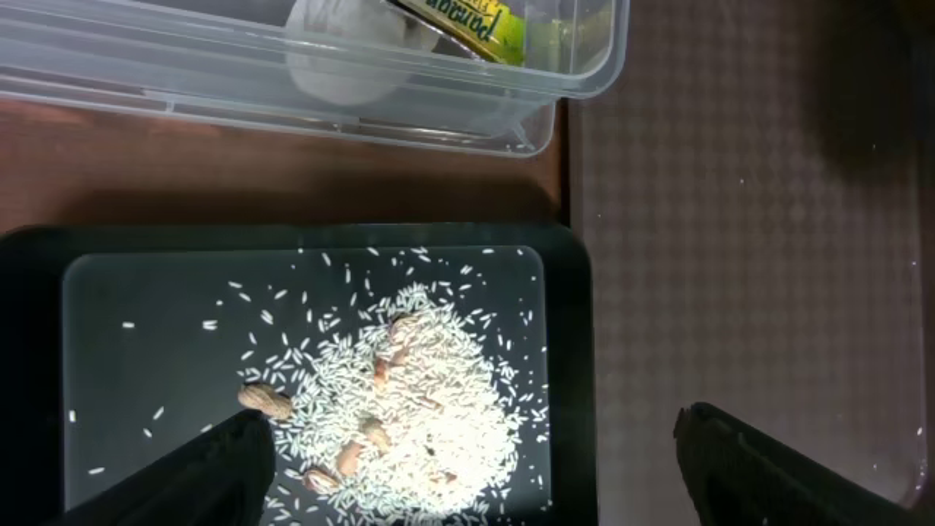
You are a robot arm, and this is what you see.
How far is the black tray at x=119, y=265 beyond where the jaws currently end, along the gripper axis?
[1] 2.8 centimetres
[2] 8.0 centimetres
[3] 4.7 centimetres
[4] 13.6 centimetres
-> [4]
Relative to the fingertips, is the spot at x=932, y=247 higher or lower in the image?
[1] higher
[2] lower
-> [1]
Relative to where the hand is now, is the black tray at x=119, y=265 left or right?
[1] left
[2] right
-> [1]
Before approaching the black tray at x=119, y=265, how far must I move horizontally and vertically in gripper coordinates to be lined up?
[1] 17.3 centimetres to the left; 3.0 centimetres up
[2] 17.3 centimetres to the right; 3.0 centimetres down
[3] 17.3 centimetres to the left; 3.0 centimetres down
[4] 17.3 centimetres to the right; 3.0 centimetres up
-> [3]
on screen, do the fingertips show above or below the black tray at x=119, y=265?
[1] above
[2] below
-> [2]
